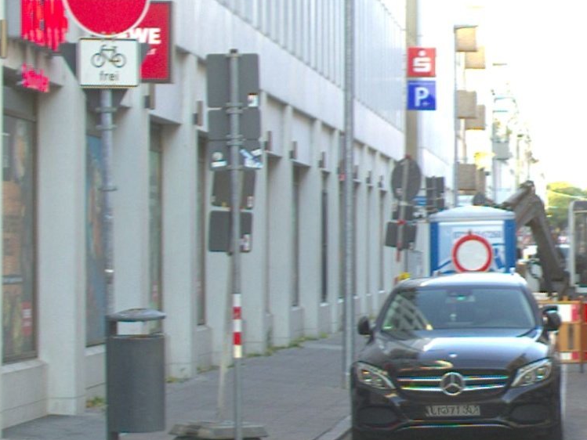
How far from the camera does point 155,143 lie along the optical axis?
1125 inches

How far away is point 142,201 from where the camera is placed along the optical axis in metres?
28.6

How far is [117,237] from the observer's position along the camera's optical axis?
1118 inches

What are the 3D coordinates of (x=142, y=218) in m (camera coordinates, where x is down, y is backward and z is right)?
(-0.01, -28.55, -1.59)

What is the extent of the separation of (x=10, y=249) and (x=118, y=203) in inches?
284

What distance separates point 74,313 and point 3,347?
393 centimetres

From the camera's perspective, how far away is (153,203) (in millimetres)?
28559

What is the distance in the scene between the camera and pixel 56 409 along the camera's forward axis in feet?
79.1

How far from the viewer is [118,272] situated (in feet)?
93.5

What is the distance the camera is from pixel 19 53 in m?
21.3

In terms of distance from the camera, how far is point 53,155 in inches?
971

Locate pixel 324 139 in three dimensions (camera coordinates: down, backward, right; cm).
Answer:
(-138, -4650, 54)

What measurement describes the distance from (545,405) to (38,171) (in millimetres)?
5157

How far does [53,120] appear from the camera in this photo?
24.6 meters

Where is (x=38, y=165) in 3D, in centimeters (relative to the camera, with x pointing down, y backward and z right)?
(-49, -2450, -230)
